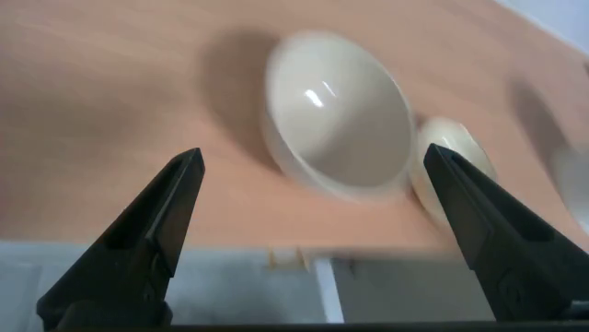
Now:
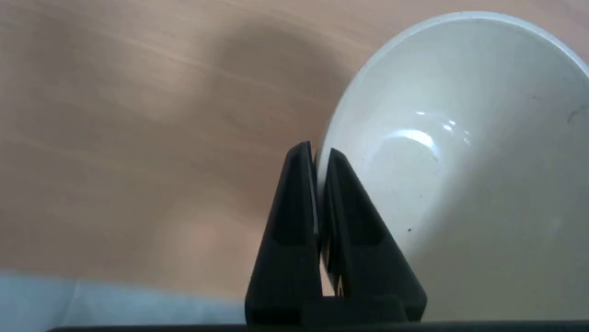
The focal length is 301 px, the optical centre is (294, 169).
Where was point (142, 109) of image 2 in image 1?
[164, 114]
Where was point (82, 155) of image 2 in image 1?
[131, 152]
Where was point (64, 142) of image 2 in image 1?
[117, 143]
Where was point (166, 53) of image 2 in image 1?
[172, 68]
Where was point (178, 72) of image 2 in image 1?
[183, 83]
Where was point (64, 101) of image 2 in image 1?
[109, 113]
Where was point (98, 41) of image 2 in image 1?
[120, 62]
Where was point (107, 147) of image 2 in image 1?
[147, 144]
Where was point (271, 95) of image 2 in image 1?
[254, 95]
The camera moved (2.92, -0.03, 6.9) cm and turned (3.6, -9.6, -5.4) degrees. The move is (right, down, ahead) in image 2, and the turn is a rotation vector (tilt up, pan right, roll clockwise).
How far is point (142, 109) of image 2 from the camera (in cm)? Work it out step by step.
In image 1: (164, 114)
Lens distortion: small
Corrected for the turn = (164, 114) rotated by (-3.6, 9.6, 5.4) degrees = (226, 127)
Parallax in x = 226 - 142 = 84 px
Pixels from centre = 226 - 294 = -68 px
Depth = (focal length * move right - pixels from centre * move ahead) / parallax = (301 * 2.92 - (-68) * 6.9) / 84 = (878.92 - (-469.2)) / 84 = 1348.12 / 84 = 16.0 cm
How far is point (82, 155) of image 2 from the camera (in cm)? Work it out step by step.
In image 1: (131, 152)
Lens distortion: small
Corrected for the turn = (131, 152) rotated by (-3.6, 9.6, 5.4) degrees = (193, 160)
Parallax in x = 193 - 82 = 111 px
Pixels from centre = 193 - 294 = -101 px
Depth = (focal length * move right - pixels from centre * move ahead) / parallax = (301 * 2.92 - (-101) * 6.9) / 111 = (878.92 - (-696.9)) / 111 = 1575.82 / 111 = 14.2 cm
